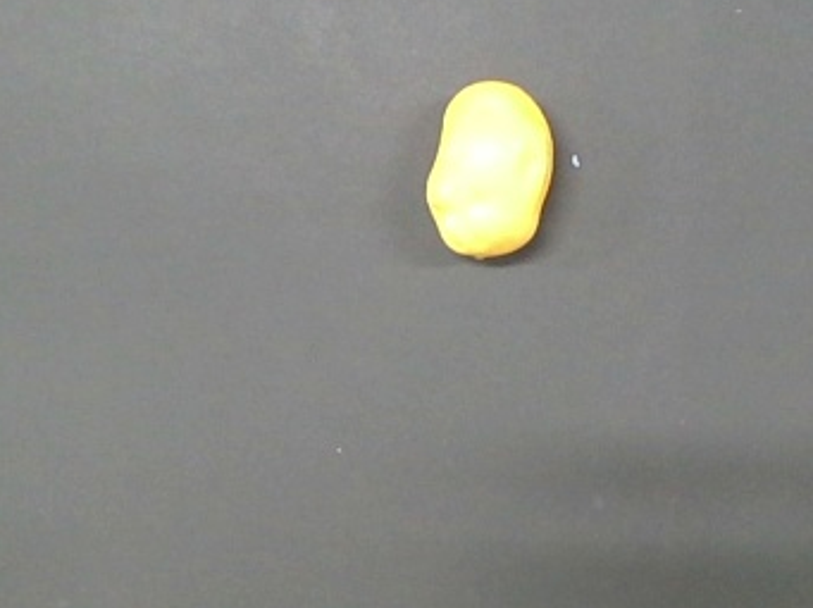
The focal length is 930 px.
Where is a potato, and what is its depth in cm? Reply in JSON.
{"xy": [487, 172], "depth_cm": 48.4}
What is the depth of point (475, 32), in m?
0.519
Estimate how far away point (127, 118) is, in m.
0.535
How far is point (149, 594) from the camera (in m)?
0.587
